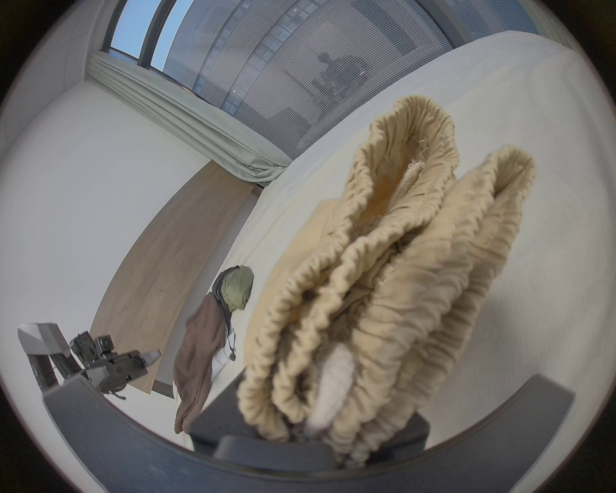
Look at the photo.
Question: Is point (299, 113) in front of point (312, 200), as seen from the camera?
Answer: No

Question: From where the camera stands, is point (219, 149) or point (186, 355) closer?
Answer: point (186, 355)

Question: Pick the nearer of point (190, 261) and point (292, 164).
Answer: point (190, 261)

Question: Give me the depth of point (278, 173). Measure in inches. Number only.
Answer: 42.6

